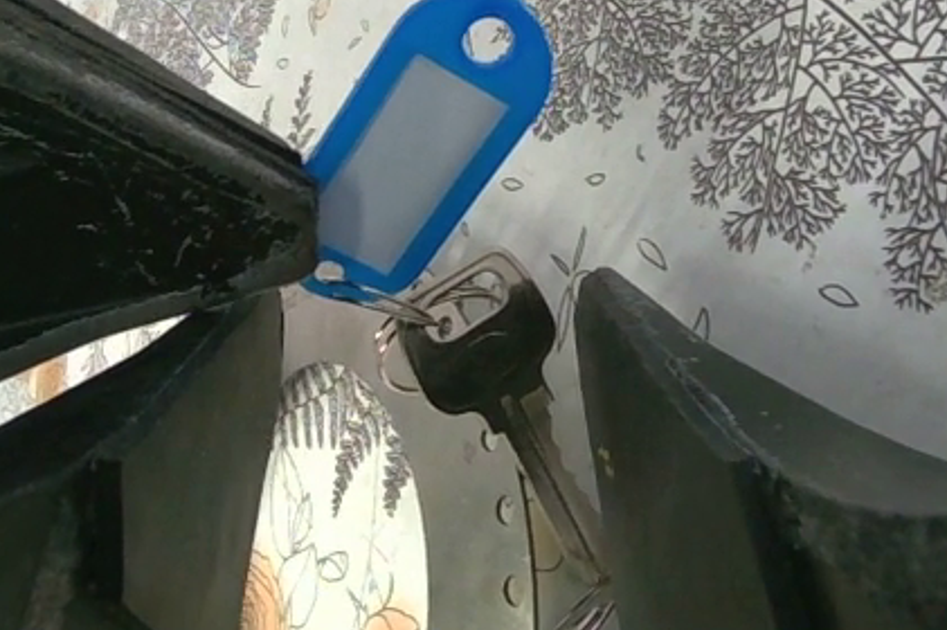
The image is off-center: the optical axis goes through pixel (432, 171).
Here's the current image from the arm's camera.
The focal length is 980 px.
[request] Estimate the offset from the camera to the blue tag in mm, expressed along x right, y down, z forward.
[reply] (0, -4, 125)
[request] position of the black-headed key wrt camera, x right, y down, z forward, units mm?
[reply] (9, 31, 167)
